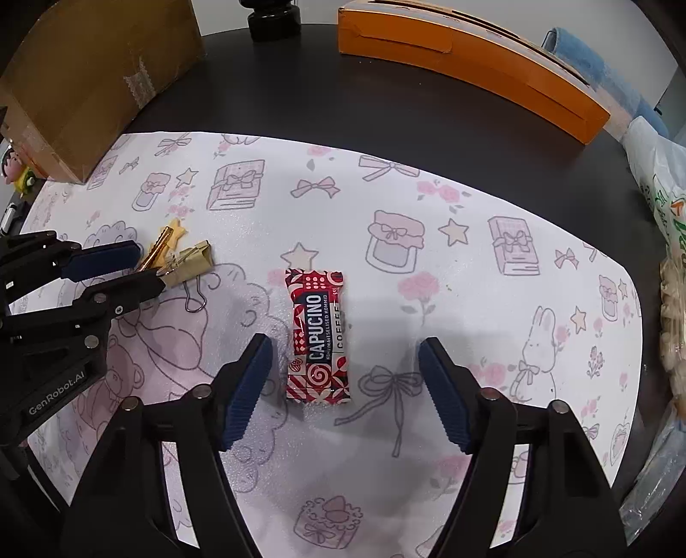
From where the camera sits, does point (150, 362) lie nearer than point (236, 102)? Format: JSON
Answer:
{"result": true}
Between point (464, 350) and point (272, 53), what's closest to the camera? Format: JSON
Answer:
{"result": "point (464, 350)"}
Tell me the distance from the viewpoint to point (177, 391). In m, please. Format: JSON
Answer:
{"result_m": 0.110}
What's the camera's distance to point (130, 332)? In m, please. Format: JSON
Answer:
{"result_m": 0.121}
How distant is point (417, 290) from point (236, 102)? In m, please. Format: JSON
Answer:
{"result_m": 0.228}
